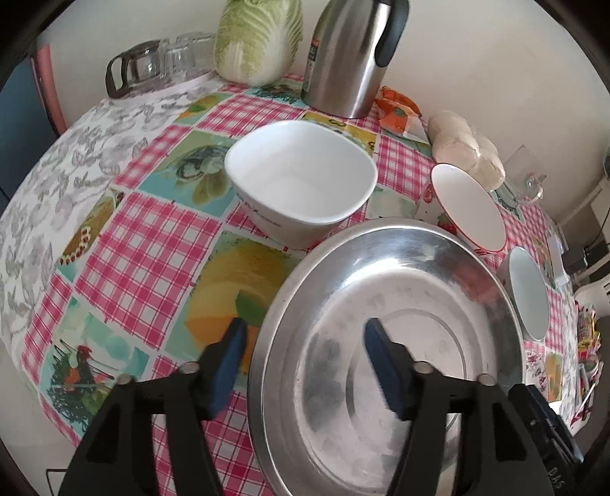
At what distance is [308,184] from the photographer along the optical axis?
0.227 meters

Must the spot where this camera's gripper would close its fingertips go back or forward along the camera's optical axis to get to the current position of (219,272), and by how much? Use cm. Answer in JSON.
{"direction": "forward", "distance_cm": 4.8}

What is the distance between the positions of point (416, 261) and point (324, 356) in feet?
0.330

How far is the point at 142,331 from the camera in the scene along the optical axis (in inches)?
5.73

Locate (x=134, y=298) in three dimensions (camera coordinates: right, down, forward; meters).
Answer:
(-0.141, 0.030, 0.155)

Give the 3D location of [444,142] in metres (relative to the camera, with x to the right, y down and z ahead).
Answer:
(0.210, -0.179, 0.271)

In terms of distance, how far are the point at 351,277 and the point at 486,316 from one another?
0.138 meters

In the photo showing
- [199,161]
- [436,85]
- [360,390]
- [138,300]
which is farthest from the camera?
[436,85]

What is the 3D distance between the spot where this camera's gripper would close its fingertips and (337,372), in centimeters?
3.9

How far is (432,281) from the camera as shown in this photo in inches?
6.69

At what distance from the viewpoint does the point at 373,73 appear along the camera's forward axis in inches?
9.96

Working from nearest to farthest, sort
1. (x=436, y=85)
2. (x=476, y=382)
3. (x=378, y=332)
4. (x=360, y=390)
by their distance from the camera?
1. (x=476, y=382)
2. (x=378, y=332)
3. (x=360, y=390)
4. (x=436, y=85)

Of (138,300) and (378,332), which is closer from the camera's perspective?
(378,332)

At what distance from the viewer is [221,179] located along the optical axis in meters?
0.219

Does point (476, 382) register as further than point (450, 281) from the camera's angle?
No

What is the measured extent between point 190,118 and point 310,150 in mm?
208

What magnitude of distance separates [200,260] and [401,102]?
1.391 feet

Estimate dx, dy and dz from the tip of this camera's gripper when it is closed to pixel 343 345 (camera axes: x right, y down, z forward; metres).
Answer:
(0.025, 0.017, 0.009)

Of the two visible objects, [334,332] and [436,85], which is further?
[436,85]

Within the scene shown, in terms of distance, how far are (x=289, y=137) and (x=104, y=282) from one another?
21.6cm

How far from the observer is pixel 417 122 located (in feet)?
0.970

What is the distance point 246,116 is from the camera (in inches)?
10.82

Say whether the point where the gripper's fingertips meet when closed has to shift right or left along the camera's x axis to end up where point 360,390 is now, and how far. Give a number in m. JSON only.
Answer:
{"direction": "right", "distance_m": 0.036}

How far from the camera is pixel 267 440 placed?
81mm

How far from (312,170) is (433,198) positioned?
0.387 ft

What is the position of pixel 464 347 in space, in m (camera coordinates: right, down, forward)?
(0.136, 0.072, 0.156)

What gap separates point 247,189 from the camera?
0.463 feet
